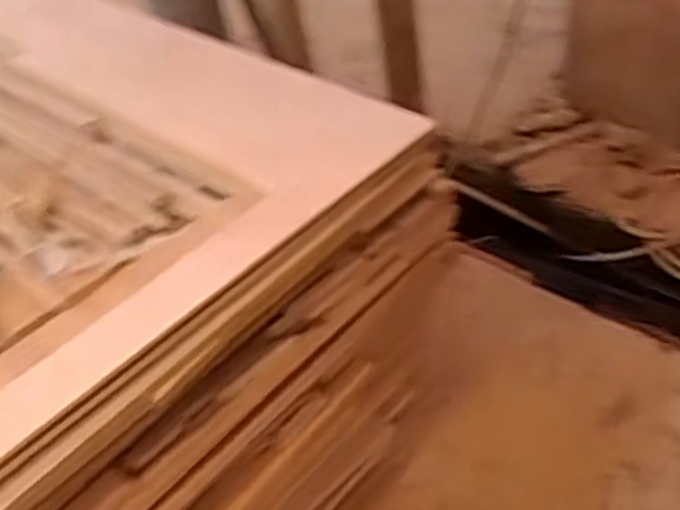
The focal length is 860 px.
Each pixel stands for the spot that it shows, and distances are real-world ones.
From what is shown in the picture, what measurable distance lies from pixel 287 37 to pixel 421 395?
0.861 metres

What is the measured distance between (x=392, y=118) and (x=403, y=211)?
14.9cm

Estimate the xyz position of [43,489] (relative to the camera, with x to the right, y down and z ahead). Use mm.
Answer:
(-351, 277, 1051)

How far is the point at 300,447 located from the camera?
55.39 inches

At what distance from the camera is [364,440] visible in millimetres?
1565

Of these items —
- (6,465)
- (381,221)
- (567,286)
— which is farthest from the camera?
(567,286)

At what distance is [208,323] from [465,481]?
31.32 inches

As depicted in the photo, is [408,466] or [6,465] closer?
[6,465]

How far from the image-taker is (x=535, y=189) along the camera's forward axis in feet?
7.789

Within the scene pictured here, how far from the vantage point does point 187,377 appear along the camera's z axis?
1.159 meters

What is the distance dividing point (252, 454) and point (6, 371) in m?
0.395

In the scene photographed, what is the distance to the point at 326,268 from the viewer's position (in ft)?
4.181

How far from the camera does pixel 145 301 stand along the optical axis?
117.6 cm

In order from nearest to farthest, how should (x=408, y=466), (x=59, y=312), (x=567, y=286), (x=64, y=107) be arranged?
(x=59, y=312) < (x=64, y=107) < (x=408, y=466) < (x=567, y=286)

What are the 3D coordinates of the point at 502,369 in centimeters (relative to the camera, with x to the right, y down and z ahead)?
(34.7, 24.3, 185.4)

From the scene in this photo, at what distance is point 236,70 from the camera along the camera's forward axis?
1430mm

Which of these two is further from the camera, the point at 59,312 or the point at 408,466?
the point at 408,466

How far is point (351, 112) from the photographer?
1379 mm

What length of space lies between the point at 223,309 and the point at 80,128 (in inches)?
20.34

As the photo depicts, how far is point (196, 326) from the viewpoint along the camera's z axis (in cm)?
114.9

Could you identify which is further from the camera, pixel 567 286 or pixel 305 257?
pixel 567 286

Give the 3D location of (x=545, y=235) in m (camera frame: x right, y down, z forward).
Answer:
(0.557, -0.054, 2.326)

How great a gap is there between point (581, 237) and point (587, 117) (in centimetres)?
35.1
